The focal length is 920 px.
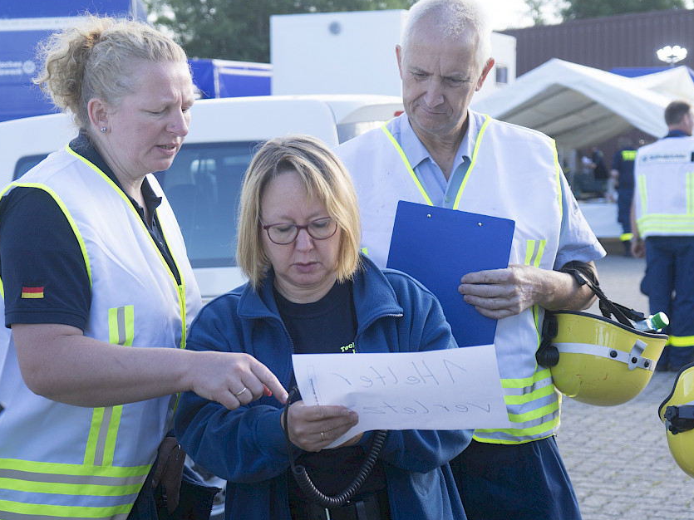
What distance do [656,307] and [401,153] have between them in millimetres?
6113

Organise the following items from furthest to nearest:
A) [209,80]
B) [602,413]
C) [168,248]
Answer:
[209,80]
[602,413]
[168,248]

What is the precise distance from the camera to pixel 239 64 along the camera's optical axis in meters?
10.7

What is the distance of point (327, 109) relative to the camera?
4161 millimetres

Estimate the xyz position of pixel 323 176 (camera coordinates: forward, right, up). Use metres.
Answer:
(2.13, -0.05, 0.19)

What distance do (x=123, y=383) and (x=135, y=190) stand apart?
0.53 metres

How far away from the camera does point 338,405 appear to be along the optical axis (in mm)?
1835

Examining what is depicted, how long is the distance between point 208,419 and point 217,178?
7.94ft

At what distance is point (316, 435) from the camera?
1.85 metres

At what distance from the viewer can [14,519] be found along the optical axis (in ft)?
6.38

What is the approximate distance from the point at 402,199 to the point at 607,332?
648mm

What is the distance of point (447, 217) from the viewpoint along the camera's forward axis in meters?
2.36

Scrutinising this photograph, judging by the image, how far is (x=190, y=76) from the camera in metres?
2.19

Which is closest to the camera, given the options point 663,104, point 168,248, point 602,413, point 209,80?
point 168,248

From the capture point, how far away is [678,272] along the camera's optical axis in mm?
7981

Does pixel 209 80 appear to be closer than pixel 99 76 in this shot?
No

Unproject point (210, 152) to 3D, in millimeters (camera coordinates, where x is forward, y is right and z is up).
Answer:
(4304, -641, 506)

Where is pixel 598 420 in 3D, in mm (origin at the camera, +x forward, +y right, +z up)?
(6616, 1762, -1132)

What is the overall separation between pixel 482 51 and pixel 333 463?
1.18m

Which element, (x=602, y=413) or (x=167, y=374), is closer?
(x=167, y=374)

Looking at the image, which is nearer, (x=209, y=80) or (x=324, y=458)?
(x=324, y=458)

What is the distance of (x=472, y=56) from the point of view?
2.44 m

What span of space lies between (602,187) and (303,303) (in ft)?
64.0
